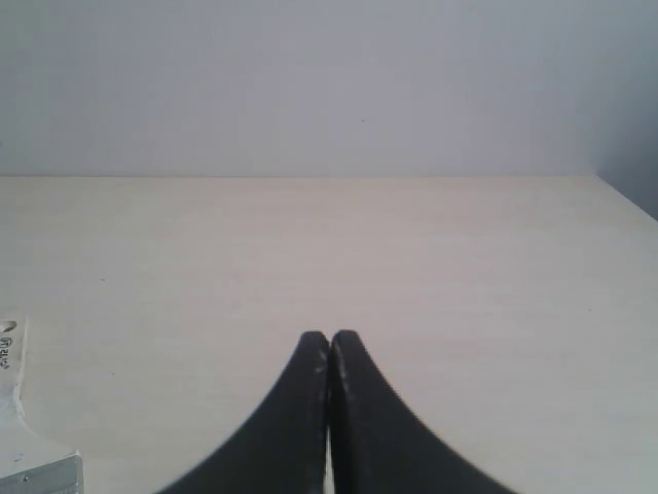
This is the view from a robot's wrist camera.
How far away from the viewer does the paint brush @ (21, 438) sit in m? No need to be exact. It's roughly 0.32 metres from the lens.
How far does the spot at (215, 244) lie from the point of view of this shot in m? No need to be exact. The spot at (215, 244) sits about 0.54 metres away.
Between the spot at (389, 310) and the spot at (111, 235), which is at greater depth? the spot at (111, 235)
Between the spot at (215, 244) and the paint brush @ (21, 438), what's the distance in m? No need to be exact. That's roughly 0.25 metres.
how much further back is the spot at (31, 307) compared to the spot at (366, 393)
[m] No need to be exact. The spot at (31, 307) is 0.35 metres farther back.
